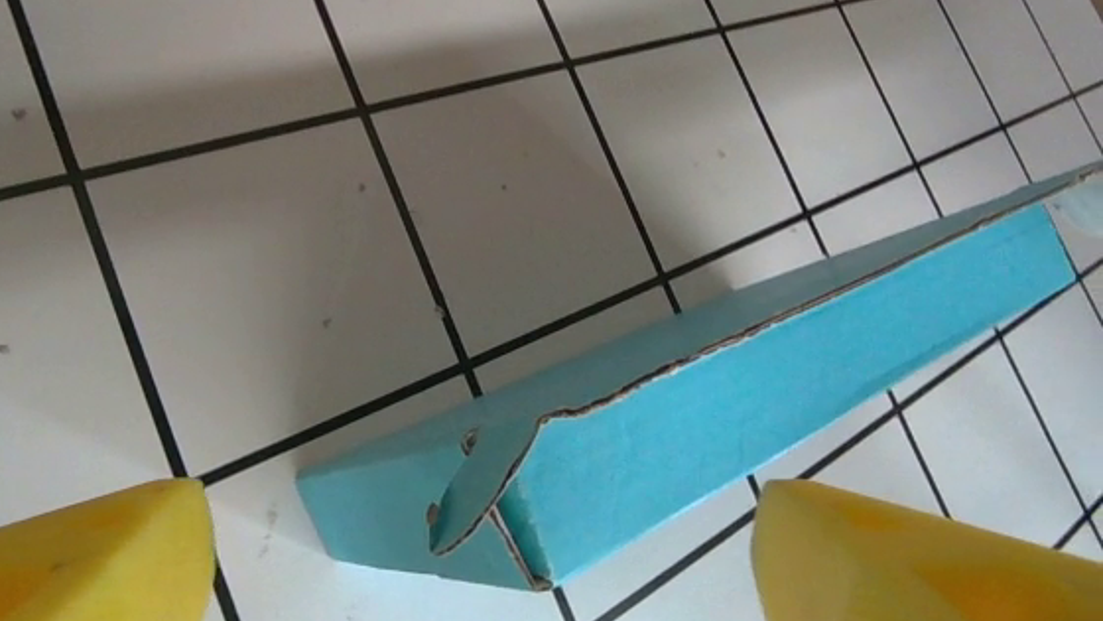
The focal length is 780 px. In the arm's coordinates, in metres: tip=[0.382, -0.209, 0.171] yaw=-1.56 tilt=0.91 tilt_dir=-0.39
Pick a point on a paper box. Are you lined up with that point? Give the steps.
Paper box: at (526, 483)
Going straight down, the gripper lands at: (232, 518)
Offset right in the picture ≈ 0.025 m
Offset up in the picture ≈ 0.006 m
Picture right, in the arm's axes = (cos(yaw), sin(yaw)) = (cos(-1.56), sin(-1.56)) = (0.011, -1.000)
Picture up, in the arm's axes = (-sin(yaw), cos(yaw)) = (1.000, 0.011)
Move = offset right * picture right + offset up * picture up = 0.025 * (0.011, -1.000) + 0.006 * (1.000, 0.011) = (0.006, -0.025) m
Goal = tip + move = (0.382, -0.209) + (0.006, -0.025) = (0.388, -0.234) m
Length of the move = sqrt(0.006^2 + (-0.025)^2) = 0.026 m
Lined up (within 0.02 m)? 0.026 >= 0.02, so no
